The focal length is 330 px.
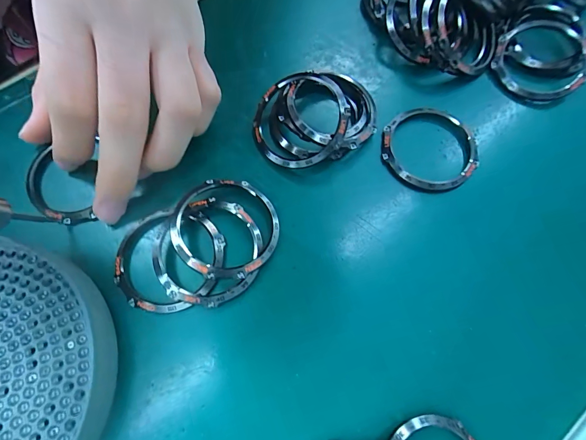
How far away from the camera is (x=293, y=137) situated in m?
0.165

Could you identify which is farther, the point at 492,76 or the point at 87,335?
the point at 492,76

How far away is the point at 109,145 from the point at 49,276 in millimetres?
61

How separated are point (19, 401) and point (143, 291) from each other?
2.21 inches

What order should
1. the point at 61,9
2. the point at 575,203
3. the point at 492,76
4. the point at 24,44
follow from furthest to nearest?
the point at 24,44, the point at 492,76, the point at 575,203, the point at 61,9

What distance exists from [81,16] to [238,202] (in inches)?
3.67

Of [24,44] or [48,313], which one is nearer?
[48,313]

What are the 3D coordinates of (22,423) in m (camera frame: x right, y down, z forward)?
(-0.099, 0.075, 0.120)

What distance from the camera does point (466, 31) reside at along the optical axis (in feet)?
0.618

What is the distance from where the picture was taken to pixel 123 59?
0.126m

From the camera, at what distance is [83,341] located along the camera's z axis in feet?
0.426

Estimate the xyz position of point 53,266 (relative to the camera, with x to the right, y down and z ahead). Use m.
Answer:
(-0.102, 0.020, 0.139)

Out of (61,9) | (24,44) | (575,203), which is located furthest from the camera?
(24,44)

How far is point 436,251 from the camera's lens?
351mm

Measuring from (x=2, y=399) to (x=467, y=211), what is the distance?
326mm

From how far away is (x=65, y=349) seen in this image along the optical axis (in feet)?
0.422

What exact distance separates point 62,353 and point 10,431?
29mm

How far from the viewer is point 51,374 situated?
0.411 feet

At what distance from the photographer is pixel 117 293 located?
0.466 ft

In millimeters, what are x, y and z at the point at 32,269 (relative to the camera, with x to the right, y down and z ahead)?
(-111, 21, 139)

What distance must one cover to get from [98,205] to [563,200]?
0.218m

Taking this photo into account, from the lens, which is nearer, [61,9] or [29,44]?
[61,9]

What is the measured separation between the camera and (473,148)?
0.545 feet
